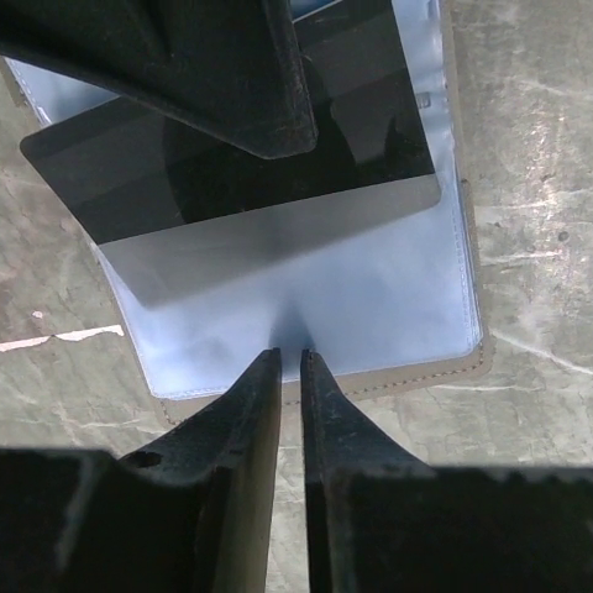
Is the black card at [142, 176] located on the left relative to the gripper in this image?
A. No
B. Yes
B.
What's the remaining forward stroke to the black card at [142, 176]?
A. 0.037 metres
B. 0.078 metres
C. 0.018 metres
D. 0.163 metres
C.
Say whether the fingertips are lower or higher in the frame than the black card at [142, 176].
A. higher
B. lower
B.
